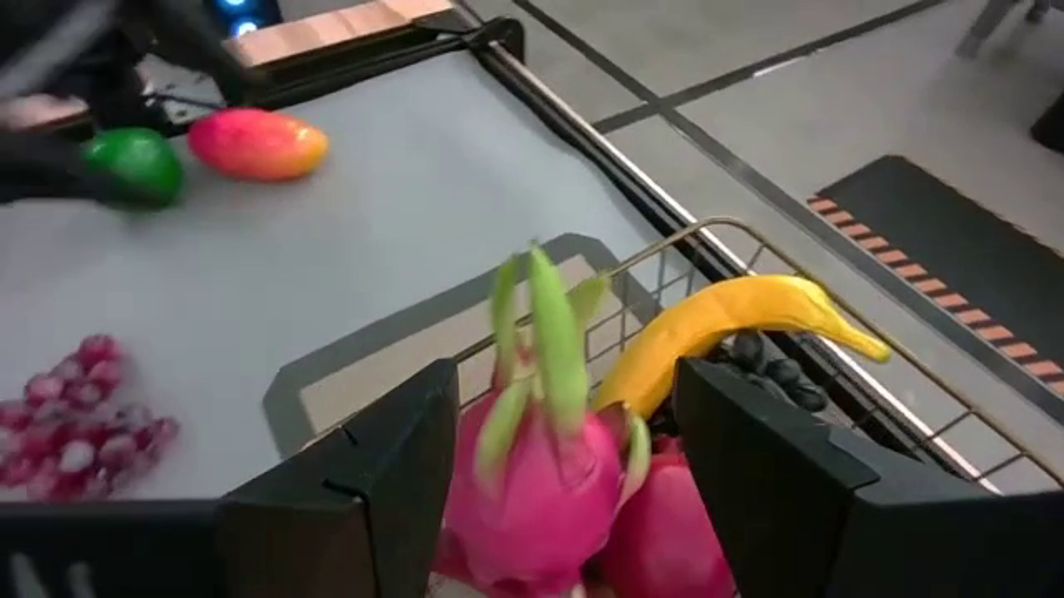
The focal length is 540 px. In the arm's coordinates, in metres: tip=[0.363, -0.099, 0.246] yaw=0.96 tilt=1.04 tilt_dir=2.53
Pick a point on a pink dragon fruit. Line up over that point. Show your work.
Pink dragon fruit: pixel (541, 484)
Where the gripper would land: (554, 562)
Error right in the picture ≈ -0.005 m
Error up in the picture ≈ 0.023 m
Picture right, in the arm's axes = (cos(yaw), sin(yaw)) = (cos(0.96), sin(0.96)) = (0.574, 0.819)
Picture up, in the arm's axes = (-sin(yaw), cos(yaw)) = (-0.819, 0.574)
Move = error right * picture right + error up * picture up = -0.005 * (0.574, 0.819) + 0.023 * (-0.819, 0.574) = (-0.022, 0.009) m
Target = tip + move = (0.363, -0.099) + (-0.022, 0.009) = (0.341, -0.090) m
Length of the move = sqrt((-0.022)^2 + 0.009^2) = 0.024 m
Lined up to begin with (within 0.02 m)? 0.024 >= 0.02, so no
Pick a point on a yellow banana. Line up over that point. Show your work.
Yellow banana: pixel (732, 324)
Where the gripper would land: (554, 562)
Error right in the picture ≈ 0.101 m
Error up in the picture ≈ 0.118 m
Picture right, in the arm's axes = (cos(yaw), sin(yaw)) = (cos(0.96), sin(0.96)) = (0.574, 0.819)
Picture up, in the arm's axes = (-sin(yaw), cos(yaw)) = (-0.819, 0.574)
Move = error right * picture right + error up * picture up = 0.101 * (0.574, 0.819) + 0.118 * (-0.819, 0.574) = (-0.039, 0.150) m
Target = tip + move = (0.363, -0.099) + (-0.039, 0.150) = (0.324, 0.051) m
Length of the move = sqrt((-0.039)^2 + 0.150^2) = 0.155 m
Lined up to begin with (within 0.02 m)? 0.155 >= 0.02, so no
